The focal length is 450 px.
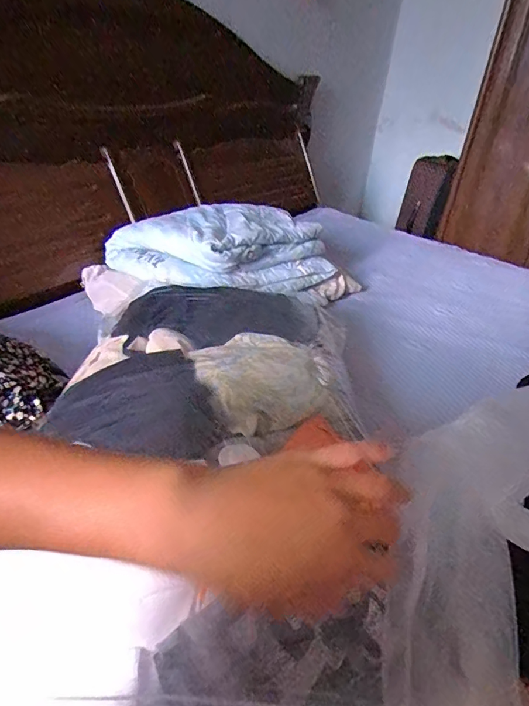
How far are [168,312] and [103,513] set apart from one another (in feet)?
1.928

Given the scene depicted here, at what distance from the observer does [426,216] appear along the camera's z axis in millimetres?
2327

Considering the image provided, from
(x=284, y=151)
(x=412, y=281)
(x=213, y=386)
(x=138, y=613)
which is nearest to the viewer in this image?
(x=138, y=613)

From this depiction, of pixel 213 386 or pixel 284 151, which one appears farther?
pixel 284 151

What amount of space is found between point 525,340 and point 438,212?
3.755 feet

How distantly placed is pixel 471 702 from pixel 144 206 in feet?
4.798

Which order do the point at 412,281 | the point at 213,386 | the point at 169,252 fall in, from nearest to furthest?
the point at 213,386, the point at 169,252, the point at 412,281

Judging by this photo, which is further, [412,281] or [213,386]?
[412,281]

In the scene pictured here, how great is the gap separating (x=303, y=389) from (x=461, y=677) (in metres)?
0.347

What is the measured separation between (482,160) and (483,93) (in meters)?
0.259

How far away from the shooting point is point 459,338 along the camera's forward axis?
3.905 feet

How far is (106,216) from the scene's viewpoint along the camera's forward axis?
1241 mm

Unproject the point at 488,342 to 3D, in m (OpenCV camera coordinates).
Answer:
(0.590, -0.029, 1.193)

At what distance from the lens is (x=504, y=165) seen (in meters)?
1.957

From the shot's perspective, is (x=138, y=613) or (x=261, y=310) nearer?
(x=138, y=613)

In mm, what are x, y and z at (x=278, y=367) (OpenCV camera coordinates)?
(20, 20, 644)

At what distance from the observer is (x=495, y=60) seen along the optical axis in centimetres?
178.4

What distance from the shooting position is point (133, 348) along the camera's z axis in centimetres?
69.9

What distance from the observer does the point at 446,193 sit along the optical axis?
211.7 centimetres

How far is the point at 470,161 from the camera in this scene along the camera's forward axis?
2.000m

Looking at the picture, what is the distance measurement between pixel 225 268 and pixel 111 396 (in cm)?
50.6

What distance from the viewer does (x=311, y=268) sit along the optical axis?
3.925 ft

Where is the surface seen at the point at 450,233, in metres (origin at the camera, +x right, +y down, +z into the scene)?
(0.876, -0.563, 2.127)
